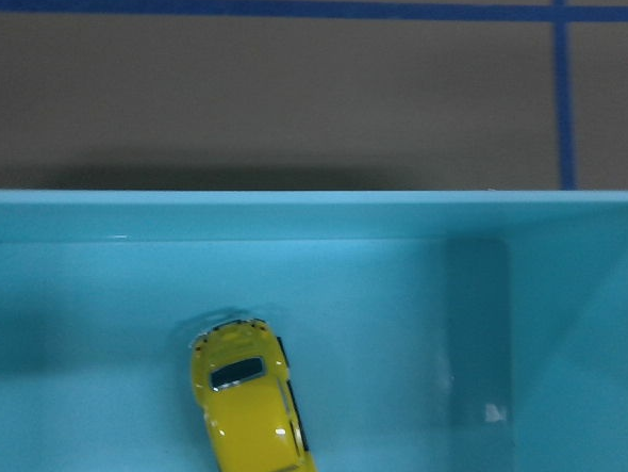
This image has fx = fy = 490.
Find the distance between the spot at pixel x=58, y=87 and the camera. Measure in inches. A rough figure will do.
Approximately 10 inches
For the log: distance between the spot at pixel x=29, y=363 and the spot at pixel x=610, y=275 in inches? A rough figure will do.
Approximately 11 inches
does the spot at pixel x=28, y=379 sit further than 6 inches away from the lens
Yes
Depth to the spot at pixel x=414, y=432, please. Measure in inches. A rough figure will do.
Approximately 11 inches
